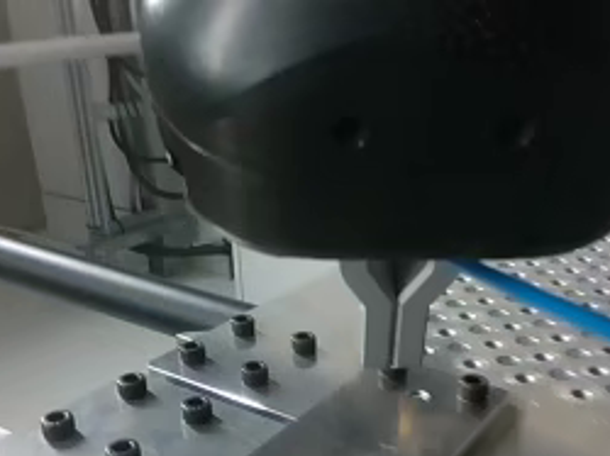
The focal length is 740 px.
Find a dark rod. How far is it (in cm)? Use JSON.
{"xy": [159, 306], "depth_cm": 41.0}
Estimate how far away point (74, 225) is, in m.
2.59
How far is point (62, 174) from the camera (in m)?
2.54
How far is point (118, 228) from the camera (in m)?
2.06
